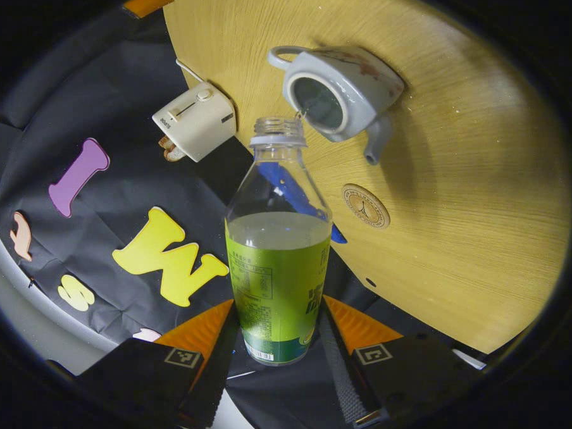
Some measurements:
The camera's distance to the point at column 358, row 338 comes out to 75mm.
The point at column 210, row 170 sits 542mm from the camera.
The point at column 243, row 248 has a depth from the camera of 88mm.
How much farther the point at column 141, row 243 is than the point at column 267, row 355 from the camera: 413mm.
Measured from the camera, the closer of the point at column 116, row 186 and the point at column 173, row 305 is the point at column 116, row 186.
